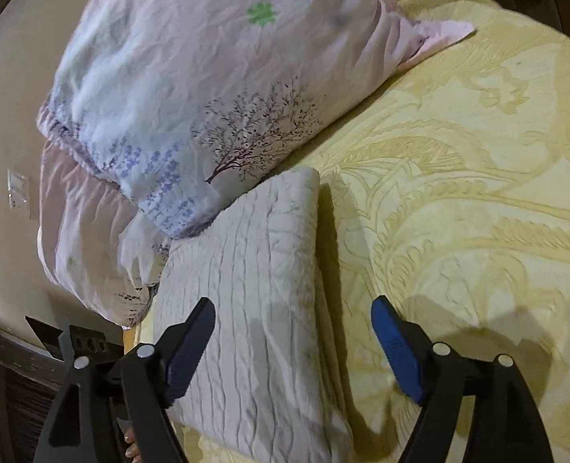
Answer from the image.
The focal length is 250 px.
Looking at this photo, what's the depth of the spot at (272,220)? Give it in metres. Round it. 0.18
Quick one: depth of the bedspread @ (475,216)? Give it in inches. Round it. 4
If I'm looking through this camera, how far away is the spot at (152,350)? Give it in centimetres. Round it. 7
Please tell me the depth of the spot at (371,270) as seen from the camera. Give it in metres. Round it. 0.14
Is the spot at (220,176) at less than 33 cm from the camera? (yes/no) Yes
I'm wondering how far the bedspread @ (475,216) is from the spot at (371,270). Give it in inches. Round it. 3
